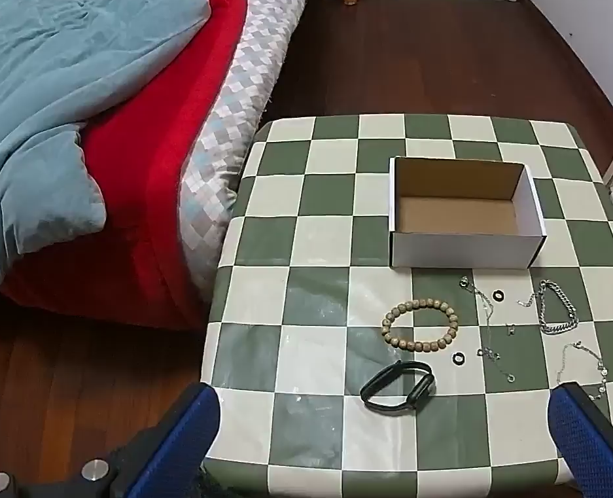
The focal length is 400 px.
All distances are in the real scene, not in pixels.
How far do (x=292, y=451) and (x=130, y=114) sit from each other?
0.619 meters

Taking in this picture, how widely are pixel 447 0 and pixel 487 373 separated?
2.268 meters

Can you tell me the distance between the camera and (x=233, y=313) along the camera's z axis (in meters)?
0.464

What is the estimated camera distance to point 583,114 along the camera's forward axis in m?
1.210

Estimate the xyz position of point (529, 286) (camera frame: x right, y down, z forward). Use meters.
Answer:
(0.261, 0.044, 0.419)

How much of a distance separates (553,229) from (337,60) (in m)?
1.358

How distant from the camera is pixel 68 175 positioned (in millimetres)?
516

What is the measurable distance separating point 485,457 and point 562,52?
187.8 centimetres

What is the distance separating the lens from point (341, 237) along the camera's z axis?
50.2cm

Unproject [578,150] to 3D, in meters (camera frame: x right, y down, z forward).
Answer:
(0.437, -0.171, 0.534)

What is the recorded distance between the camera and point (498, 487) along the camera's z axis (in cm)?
30.7

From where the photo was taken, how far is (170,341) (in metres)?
0.928

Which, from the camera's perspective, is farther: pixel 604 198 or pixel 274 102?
pixel 274 102

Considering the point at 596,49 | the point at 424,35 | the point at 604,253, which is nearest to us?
the point at 604,253

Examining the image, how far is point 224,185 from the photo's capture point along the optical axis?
60.6 cm

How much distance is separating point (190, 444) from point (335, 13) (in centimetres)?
222.4

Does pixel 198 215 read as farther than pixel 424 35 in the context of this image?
No

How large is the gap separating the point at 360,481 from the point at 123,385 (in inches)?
29.73

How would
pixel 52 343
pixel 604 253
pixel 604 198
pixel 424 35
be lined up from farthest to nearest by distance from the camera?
1. pixel 424 35
2. pixel 52 343
3. pixel 604 198
4. pixel 604 253

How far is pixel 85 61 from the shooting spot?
66.4 centimetres

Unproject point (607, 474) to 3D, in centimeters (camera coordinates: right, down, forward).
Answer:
(6.2, 4.9, 5.8)

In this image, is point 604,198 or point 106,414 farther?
point 106,414

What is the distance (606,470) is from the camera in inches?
2.31
